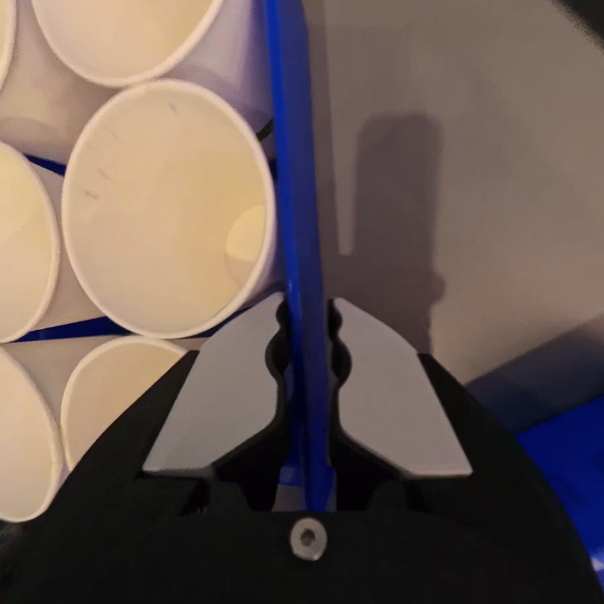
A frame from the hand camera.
please estimate depth for pixel column 116, row 226
[mm] Answer in JSON.
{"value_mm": 139}
Give the depth of pixel column 212, row 240 relative to the camera. [mm] Answer in JSON.
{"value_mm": 181}
what is distance of pixel column 320, row 49 to the camera
[mm] Answer in JSON.
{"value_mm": 208}
If I'm looking through this camera, how far away is pixel column 599, row 495, in mm? Answer in JSON.
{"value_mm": 105}
Check: pixel column 569, row 222 nearer than 95 millimeters to camera? Answer in JSON.
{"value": false}
